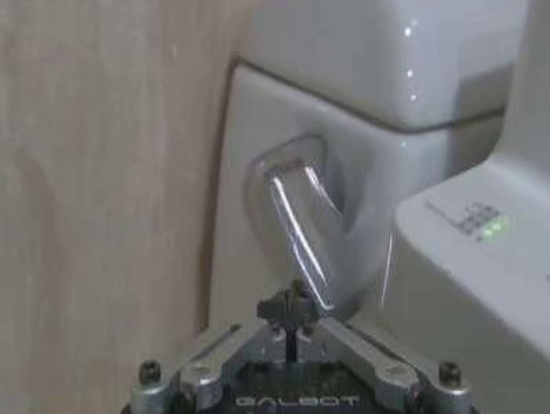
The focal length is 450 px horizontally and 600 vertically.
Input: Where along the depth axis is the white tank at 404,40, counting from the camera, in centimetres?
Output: 23.9cm
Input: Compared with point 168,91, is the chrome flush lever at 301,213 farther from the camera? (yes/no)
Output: no
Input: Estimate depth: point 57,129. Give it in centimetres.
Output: 29.6cm
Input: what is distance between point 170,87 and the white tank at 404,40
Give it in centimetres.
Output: 18.3cm
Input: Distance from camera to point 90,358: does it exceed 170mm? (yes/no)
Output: yes
